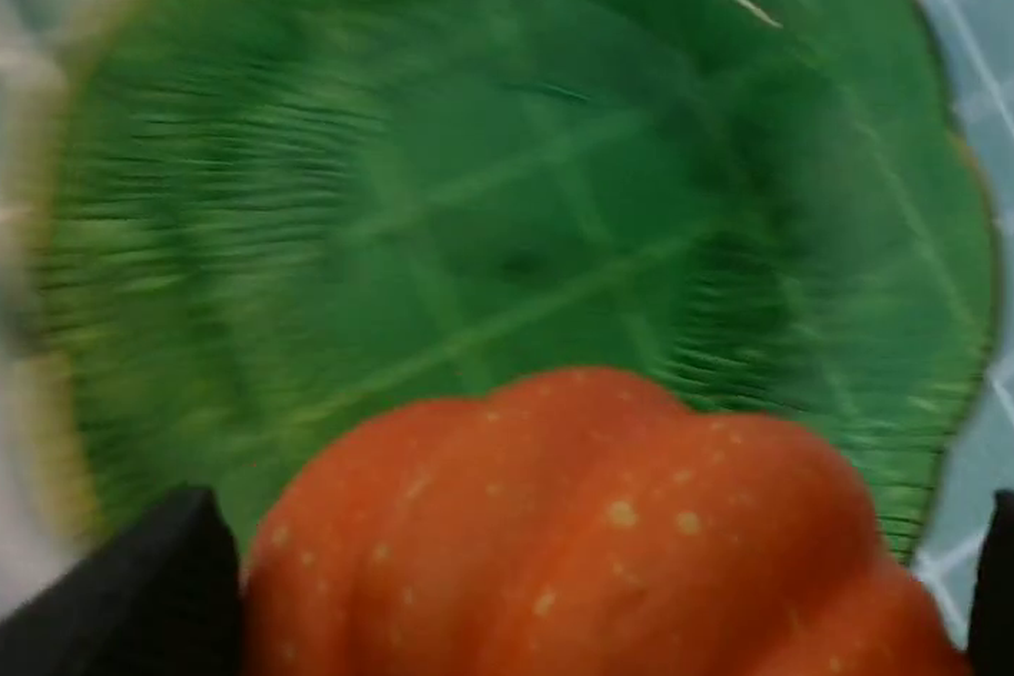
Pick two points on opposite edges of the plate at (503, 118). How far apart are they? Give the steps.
Physical span ≈ 24.7 cm
Edge pixels: (45, 153), (980, 179)
Apparent span = √((980 − 45)² + (179 − 153)²) = 935 px
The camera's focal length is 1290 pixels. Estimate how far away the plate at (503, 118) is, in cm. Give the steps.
Depth = focal length × physical span ÷ apparent span = 1290 × 24.7 ÷ 935 = 34.1 cm
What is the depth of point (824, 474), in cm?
11.0
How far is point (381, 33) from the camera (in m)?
0.352
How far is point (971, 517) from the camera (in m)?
0.375
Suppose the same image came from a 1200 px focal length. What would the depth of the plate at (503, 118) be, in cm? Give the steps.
Depth = focal length × physical span ÷ apparent span = 1200 × 24.7 ÷ 935 = 31.7 cm
